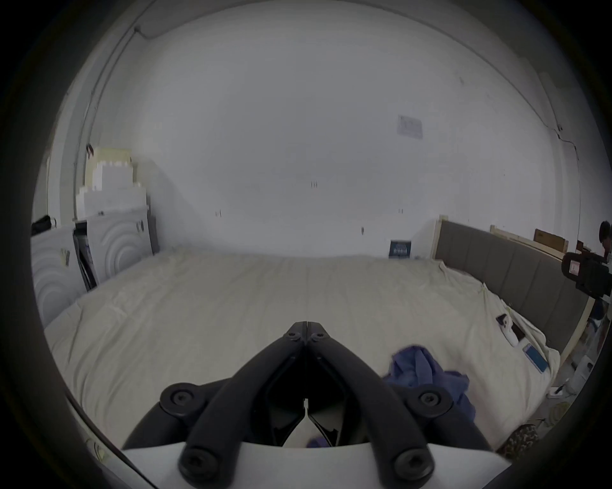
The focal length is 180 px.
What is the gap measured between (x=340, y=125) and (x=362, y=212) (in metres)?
0.600

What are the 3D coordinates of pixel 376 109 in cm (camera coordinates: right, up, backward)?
(47.7, 92.2, -94.5)

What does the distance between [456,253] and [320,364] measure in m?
1.219

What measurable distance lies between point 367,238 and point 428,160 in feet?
2.486

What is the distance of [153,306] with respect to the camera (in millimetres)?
475

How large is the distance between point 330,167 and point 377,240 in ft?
1.900

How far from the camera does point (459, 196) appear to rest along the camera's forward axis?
108.1 centimetres

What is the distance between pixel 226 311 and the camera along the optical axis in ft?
1.748

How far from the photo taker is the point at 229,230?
3.818 ft

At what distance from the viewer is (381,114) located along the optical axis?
0.953 metres

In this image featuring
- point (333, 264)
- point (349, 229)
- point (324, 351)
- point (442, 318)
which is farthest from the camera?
point (349, 229)

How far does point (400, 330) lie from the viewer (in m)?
0.476

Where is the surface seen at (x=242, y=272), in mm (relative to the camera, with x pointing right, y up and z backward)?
(-312, -134, -843)

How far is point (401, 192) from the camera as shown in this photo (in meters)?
1.095

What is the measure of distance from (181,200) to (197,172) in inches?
9.40

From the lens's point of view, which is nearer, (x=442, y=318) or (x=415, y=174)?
(x=442, y=318)

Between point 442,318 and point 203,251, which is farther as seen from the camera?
point 203,251

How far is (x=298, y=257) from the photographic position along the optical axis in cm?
111.3

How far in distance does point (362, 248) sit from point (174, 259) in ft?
3.998

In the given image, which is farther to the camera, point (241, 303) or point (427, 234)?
point (427, 234)

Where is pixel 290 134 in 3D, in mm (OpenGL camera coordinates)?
(-100, 704, -1005)

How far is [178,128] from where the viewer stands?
95.4 centimetres

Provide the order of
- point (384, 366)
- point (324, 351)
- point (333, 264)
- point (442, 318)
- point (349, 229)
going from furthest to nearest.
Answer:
1. point (349, 229)
2. point (333, 264)
3. point (442, 318)
4. point (384, 366)
5. point (324, 351)
